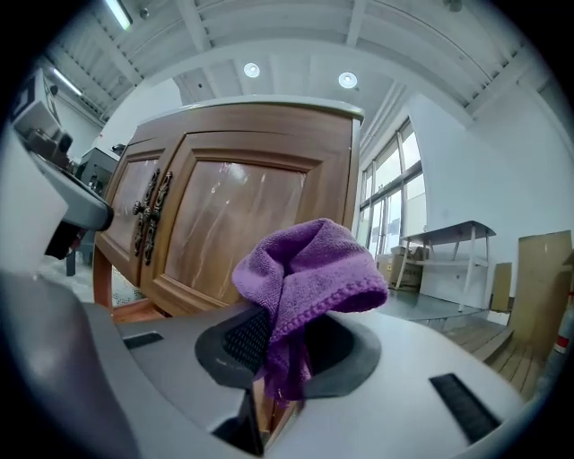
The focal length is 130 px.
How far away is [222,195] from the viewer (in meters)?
0.16

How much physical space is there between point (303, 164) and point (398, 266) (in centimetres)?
216.7

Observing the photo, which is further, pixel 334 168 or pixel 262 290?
pixel 334 168

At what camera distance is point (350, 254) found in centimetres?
9.0

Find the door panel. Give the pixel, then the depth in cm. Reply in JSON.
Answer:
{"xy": [224, 225], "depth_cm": 15.6}

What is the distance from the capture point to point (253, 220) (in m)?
0.15

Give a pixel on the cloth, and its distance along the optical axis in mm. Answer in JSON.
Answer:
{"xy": [305, 269], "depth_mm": 97}

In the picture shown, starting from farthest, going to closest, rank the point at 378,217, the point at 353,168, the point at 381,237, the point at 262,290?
the point at 378,217
the point at 381,237
the point at 353,168
the point at 262,290

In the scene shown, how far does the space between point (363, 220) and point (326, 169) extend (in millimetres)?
5324

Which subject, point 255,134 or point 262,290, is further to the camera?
point 255,134

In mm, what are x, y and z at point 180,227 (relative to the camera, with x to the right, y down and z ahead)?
(-150, -6, 158)

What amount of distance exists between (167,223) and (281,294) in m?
0.19

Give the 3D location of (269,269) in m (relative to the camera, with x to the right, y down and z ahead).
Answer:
(-0.015, 0.028, 0.097)

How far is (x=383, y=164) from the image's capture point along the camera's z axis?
3.89 metres

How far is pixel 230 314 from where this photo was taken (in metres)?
0.07

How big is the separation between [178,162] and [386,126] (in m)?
5.36

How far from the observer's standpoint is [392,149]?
11.116ft

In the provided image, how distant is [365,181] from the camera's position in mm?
5183

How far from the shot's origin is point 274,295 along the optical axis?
0.09 meters
